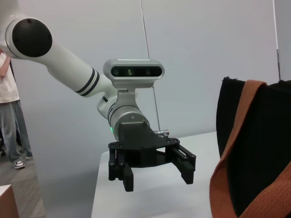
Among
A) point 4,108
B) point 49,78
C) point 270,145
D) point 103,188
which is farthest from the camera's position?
point 4,108

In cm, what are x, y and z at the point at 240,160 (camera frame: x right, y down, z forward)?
(11.0, 6.2, 33.3)

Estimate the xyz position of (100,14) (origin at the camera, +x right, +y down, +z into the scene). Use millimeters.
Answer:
(-140, -276, 800)

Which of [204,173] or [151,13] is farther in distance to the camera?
[151,13]

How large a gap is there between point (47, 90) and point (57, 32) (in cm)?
16.9

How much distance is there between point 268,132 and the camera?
0.30 metres

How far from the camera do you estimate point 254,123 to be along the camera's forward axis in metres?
0.31

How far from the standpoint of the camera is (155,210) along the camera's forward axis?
1.509ft

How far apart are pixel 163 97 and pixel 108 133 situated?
20.3 cm

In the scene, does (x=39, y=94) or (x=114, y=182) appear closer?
(x=114, y=182)

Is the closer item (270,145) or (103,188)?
(270,145)

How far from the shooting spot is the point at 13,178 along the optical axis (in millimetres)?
2458

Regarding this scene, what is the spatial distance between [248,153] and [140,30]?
1.948ft

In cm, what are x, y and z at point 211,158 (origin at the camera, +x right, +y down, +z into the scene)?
(14.9, 11.6, 65.2)

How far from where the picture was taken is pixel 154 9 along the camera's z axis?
0.82 meters

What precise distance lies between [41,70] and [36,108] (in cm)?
10.9

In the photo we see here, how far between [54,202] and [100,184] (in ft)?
1.08

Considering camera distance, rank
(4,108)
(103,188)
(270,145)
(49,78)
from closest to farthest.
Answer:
1. (270,145)
2. (103,188)
3. (49,78)
4. (4,108)

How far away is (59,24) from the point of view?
0.79 metres

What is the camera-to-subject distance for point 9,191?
1.09 m

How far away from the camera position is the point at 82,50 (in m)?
0.81

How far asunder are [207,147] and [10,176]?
2.31m

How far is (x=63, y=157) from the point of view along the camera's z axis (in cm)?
83.1
